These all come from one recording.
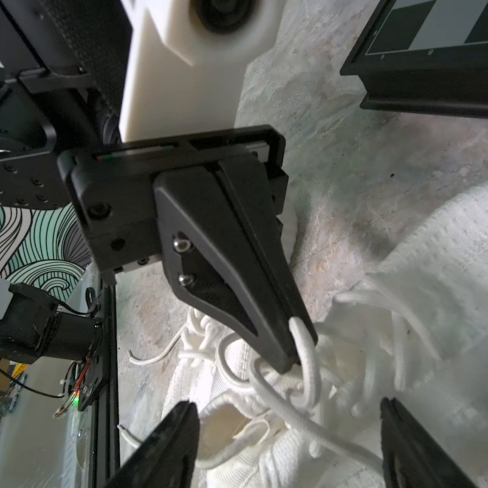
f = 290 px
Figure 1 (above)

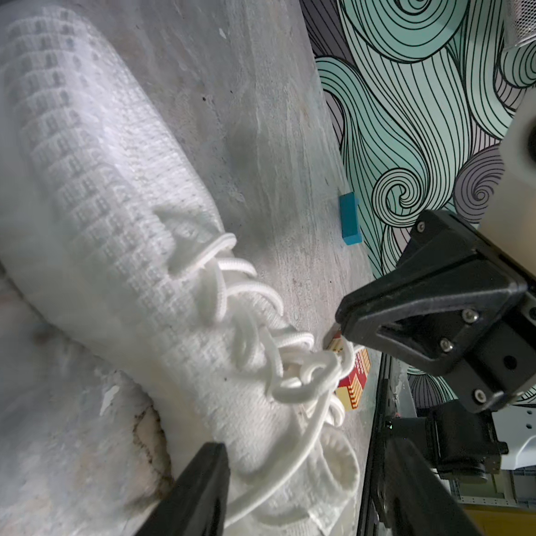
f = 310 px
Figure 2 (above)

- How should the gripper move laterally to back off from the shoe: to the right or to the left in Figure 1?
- Left
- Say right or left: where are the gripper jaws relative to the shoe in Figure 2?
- Right
